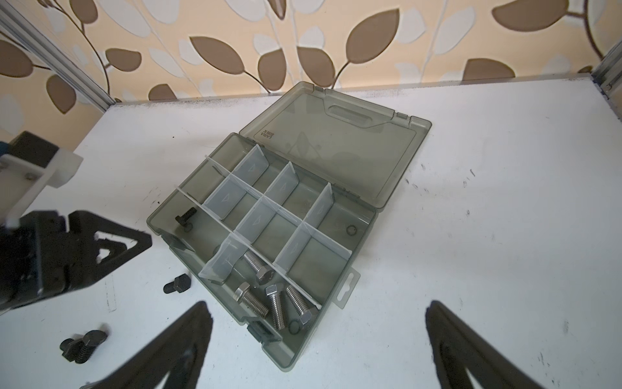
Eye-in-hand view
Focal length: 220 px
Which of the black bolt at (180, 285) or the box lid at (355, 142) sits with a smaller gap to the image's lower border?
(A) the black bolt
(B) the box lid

A

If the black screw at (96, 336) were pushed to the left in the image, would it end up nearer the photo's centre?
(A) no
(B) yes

A

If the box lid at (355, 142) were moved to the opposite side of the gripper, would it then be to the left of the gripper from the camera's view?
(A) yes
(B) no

A

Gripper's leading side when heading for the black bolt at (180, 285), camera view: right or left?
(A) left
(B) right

A

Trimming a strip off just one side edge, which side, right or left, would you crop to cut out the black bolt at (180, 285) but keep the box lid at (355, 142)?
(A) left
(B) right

A

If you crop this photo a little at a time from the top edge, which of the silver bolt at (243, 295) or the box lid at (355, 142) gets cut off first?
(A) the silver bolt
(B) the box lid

B

